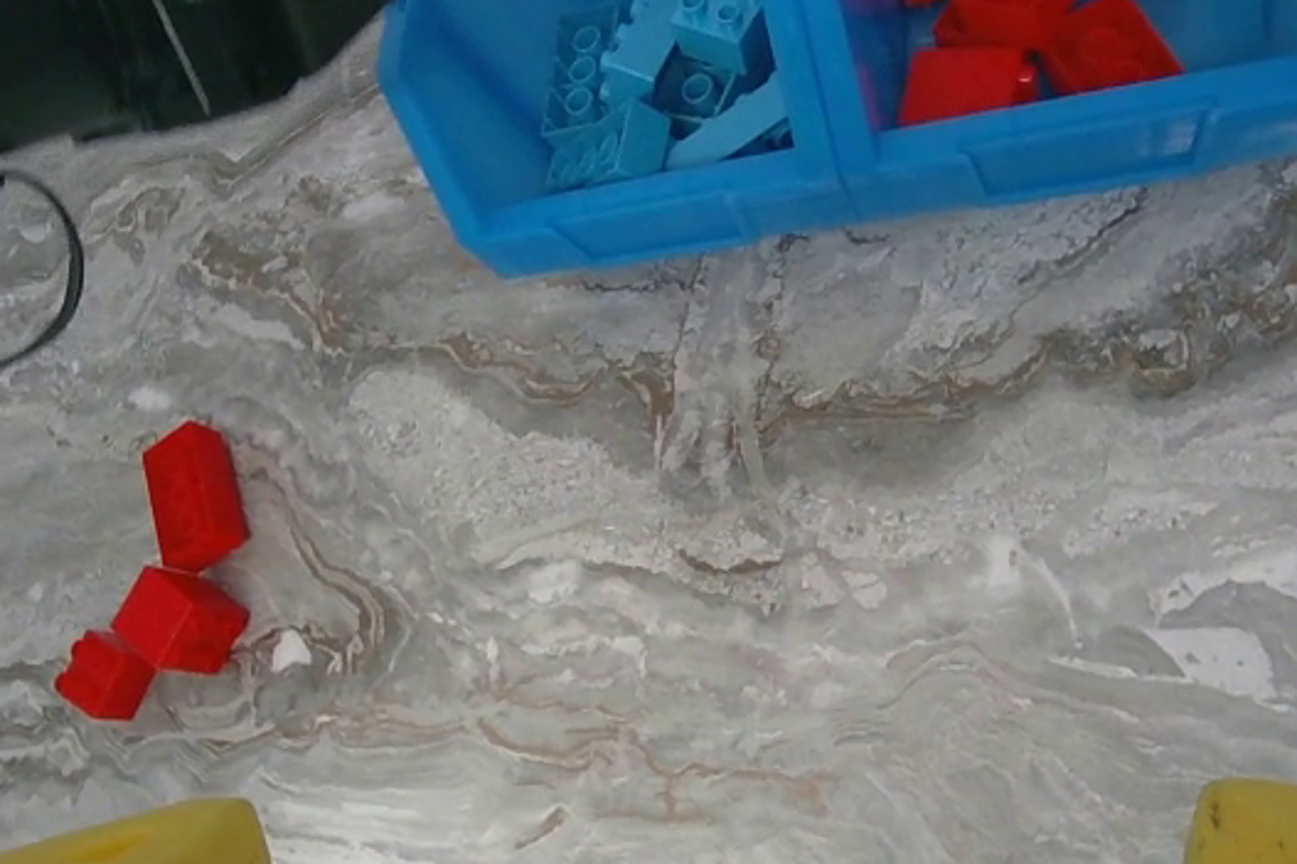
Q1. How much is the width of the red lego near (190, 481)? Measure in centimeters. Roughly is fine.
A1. Something like 4 cm.

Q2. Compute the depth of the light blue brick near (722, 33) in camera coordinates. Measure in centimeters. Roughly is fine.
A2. The light blue brick near (722, 33) sits about 37 cm away.

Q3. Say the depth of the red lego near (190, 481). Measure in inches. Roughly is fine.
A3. 17 in.

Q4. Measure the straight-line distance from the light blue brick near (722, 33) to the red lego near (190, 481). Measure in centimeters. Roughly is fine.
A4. Roughly 31 cm in a straight line.

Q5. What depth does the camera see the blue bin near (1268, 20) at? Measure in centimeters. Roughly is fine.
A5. About 32 cm from the camera.

